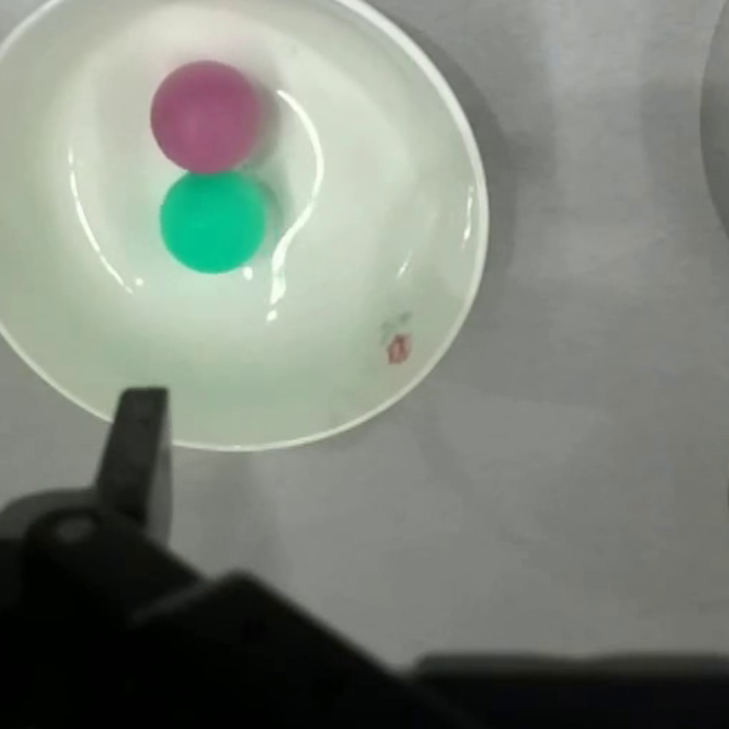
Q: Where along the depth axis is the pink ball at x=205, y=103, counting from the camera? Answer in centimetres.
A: 36.9
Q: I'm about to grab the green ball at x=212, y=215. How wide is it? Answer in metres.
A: 0.038
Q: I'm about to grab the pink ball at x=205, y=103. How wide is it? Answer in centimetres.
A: 3.8
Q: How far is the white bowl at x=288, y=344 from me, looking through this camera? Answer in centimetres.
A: 40.6
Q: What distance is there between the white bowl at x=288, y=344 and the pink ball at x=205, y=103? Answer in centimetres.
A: 9.9
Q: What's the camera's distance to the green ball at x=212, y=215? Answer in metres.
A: 0.372
